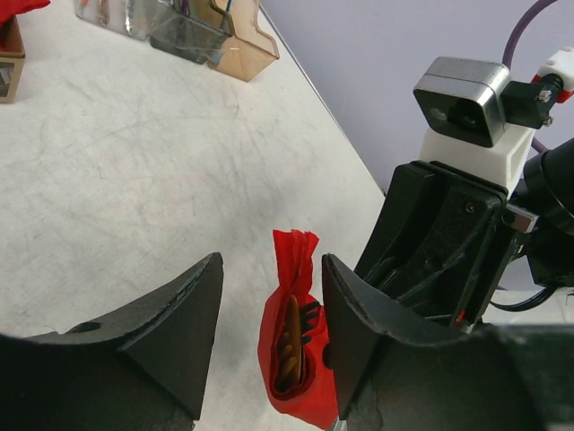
Does the extended centerline of the gripper come within 0.78 inches of the red napkin at column 291, row 246? (yes/no)
yes
What's the depth of the red napkin at column 291, row 246 in this frame? No need to be exact.
6 inches
